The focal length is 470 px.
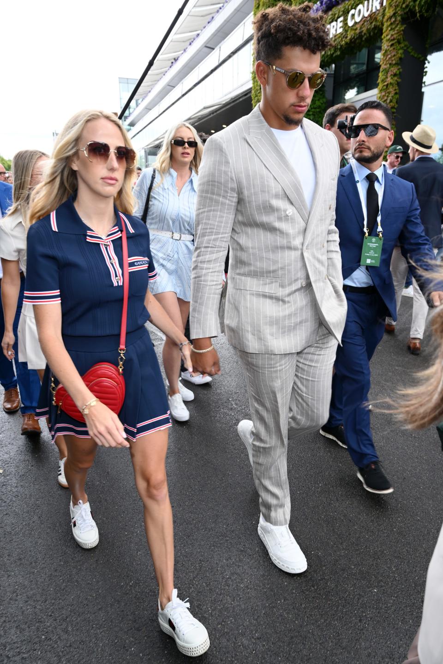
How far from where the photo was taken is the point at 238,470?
3365 mm

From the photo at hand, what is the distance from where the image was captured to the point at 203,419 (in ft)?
13.7

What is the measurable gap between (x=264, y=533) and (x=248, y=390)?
0.79m

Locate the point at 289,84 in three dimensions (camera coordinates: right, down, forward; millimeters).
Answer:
(298, -1090, 2084)

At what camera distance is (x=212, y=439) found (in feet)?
12.5

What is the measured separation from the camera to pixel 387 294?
309 cm

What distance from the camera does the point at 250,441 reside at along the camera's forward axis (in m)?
2.69

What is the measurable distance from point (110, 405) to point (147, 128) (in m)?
64.0

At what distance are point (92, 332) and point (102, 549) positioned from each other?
138cm

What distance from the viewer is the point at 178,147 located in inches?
162

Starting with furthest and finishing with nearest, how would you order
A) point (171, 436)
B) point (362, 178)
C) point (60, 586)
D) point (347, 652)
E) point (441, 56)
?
point (441, 56)
point (171, 436)
point (362, 178)
point (60, 586)
point (347, 652)

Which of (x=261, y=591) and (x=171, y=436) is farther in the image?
(x=171, y=436)

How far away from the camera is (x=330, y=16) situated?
12734 mm

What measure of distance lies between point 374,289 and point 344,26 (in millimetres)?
12287

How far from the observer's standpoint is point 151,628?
2.12 m

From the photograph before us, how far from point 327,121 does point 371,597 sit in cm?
403

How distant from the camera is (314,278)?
7.50 ft

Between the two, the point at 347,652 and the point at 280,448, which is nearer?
the point at 347,652

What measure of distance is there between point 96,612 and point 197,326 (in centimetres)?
142

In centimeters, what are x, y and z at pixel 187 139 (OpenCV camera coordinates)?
(-29, -167, 410)

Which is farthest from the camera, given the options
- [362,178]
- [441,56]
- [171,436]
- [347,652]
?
[441,56]

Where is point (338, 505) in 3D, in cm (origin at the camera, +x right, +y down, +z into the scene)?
(73, 108, 295)

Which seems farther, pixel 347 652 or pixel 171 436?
pixel 171 436
